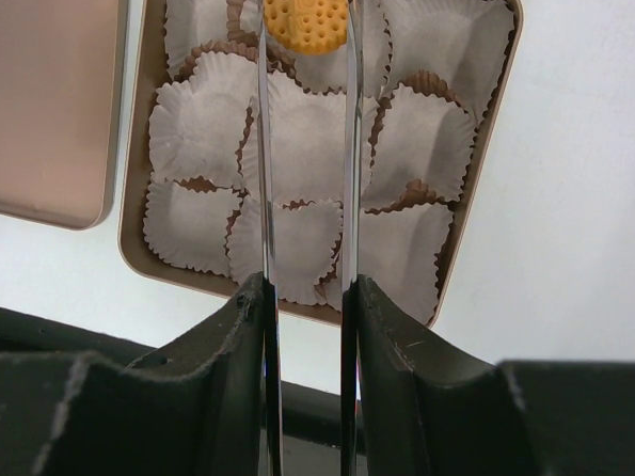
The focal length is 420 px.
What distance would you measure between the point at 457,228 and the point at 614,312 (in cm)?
12.6

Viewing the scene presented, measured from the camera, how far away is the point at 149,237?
26.0 centimetres

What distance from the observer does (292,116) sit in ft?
0.806

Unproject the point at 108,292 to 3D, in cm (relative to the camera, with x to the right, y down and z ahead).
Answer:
(-15.5, 4.1, 30.7)

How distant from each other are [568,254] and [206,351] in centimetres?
24.9

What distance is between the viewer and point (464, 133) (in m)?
0.228

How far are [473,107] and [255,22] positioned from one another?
0.432ft

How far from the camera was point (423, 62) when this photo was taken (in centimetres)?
22.8

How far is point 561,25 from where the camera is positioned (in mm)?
233

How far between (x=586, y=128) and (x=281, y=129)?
17.9 cm

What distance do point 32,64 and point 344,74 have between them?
0.701ft

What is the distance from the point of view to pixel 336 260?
0.821 feet

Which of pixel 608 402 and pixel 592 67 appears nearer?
pixel 608 402

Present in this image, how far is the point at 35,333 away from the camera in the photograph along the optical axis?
33.1 cm

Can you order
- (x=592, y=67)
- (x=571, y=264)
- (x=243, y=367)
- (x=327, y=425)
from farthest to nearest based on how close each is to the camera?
1. (x=327, y=425)
2. (x=571, y=264)
3. (x=592, y=67)
4. (x=243, y=367)

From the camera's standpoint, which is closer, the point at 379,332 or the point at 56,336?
the point at 379,332

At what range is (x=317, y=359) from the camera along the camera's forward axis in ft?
0.971

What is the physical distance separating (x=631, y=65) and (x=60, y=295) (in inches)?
15.97

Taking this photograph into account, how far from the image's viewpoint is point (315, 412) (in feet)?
1.003

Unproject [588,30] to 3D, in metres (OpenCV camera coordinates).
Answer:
(0.152, -0.116, 0.231)

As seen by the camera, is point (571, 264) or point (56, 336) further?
point (56, 336)

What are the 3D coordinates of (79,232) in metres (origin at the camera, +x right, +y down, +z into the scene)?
(-0.172, -0.004, 0.300)

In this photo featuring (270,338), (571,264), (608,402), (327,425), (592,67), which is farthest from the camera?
(327,425)
